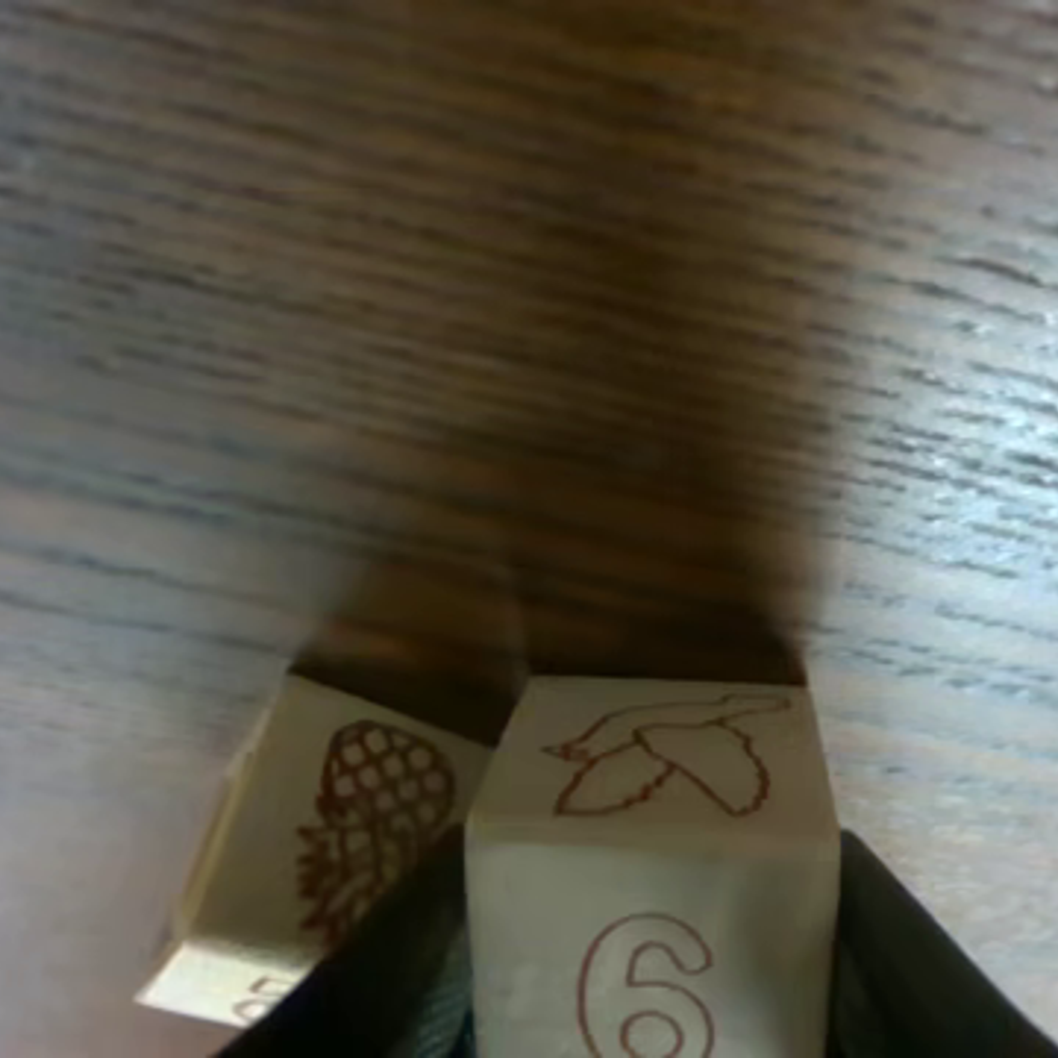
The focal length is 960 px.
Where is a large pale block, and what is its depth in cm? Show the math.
Position in the image: (656, 839)
Opposite edges: (468, 868), (836, 868)
Size in the image = 836 - 468 = 368 px
Real size ~ 3.0 cm
Depth = focal length * real size / size in the image = 960 * 3.0 / 368 = 7.8 cm
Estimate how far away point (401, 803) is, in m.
0.10
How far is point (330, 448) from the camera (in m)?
0.08
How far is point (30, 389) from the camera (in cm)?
7.8
